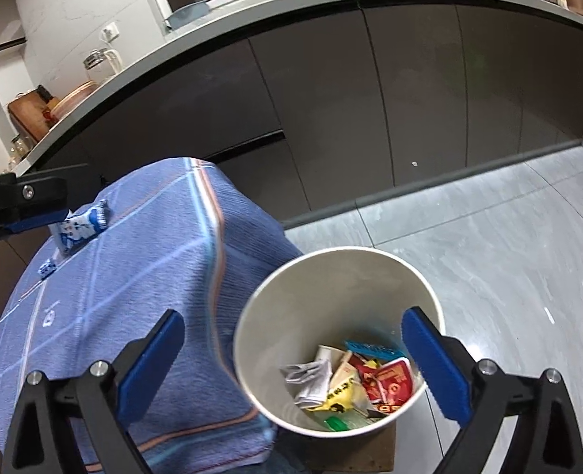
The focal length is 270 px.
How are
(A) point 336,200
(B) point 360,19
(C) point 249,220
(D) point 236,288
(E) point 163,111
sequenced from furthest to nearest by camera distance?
(A) point 336,200, (E) point 163,111, (B) point 360,19, (C) point 249,220, (D) point 236,288

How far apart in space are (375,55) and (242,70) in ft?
1.281

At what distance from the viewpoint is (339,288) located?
1.088 feet

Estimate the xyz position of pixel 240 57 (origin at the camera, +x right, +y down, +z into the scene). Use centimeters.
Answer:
(-14.4, -50.3, 63.4)

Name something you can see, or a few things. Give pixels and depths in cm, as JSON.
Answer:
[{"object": "brown board", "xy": [360, 452], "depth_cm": 31.0}, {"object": "grey tiled floor", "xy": [515, 249], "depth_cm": 66.7}, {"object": "red wrapper", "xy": [386, 386], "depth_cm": 28.4}, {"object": "yellow wrapper", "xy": [338, 399], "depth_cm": 30.8}, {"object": "crumpled grey paper", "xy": [311, 377], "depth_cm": 32.1}, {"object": "white bin", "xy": [338, 276], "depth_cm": 31.7}]

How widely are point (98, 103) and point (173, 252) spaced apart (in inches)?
31.98

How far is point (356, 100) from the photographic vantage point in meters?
0.745

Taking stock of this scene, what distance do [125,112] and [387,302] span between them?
2.934 feet

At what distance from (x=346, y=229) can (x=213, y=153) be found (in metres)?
0.542

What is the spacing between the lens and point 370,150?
87.0 centimetres

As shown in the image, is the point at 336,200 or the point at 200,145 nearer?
the point at 200,145

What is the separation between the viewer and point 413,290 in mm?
246

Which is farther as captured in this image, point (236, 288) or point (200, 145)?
point (200, 145)

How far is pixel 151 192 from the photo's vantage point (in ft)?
1.131

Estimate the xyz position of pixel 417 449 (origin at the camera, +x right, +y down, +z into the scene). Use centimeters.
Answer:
(27.8, 47.8, 41.9)

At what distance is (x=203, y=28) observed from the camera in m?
0.555

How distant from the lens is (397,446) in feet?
1.447

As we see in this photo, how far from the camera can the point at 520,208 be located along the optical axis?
75.6 cm
